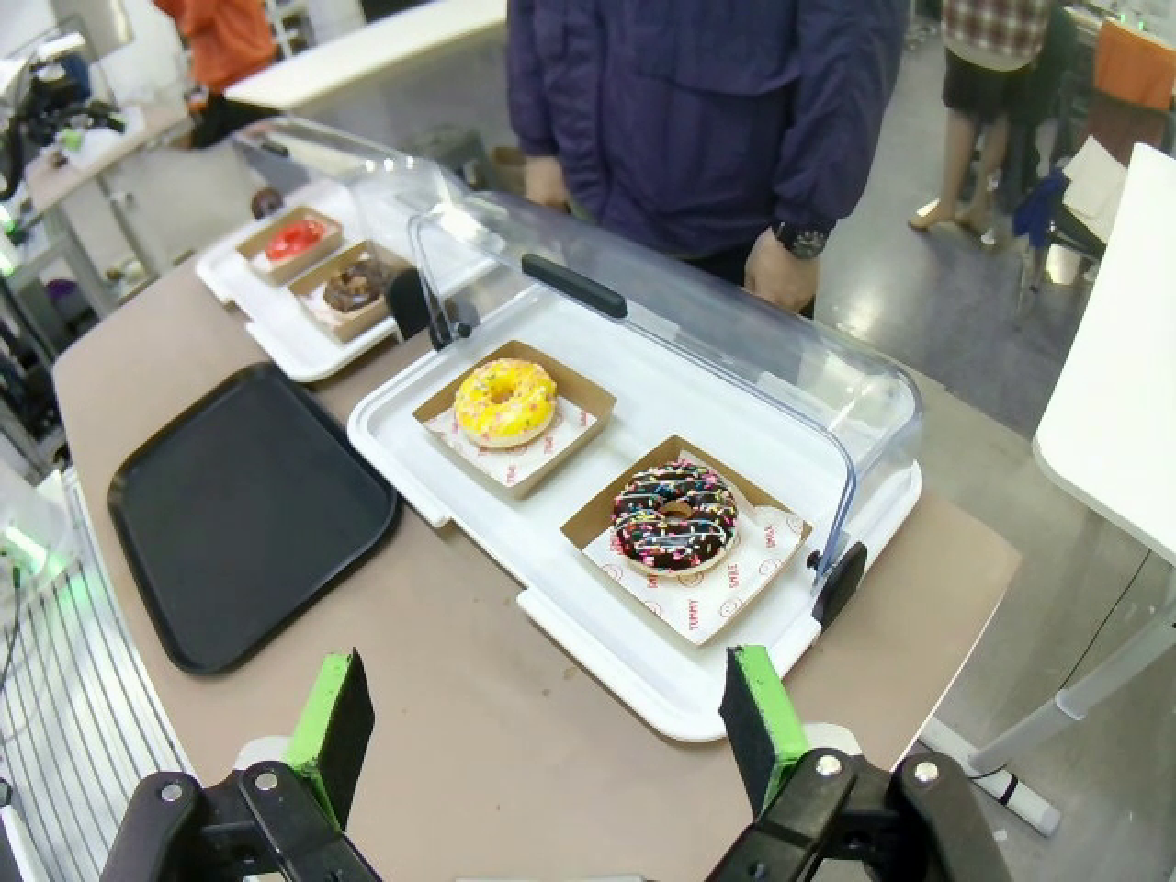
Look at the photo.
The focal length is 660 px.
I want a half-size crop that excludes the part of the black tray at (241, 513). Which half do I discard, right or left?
left
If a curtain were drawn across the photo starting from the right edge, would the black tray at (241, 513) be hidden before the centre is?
no
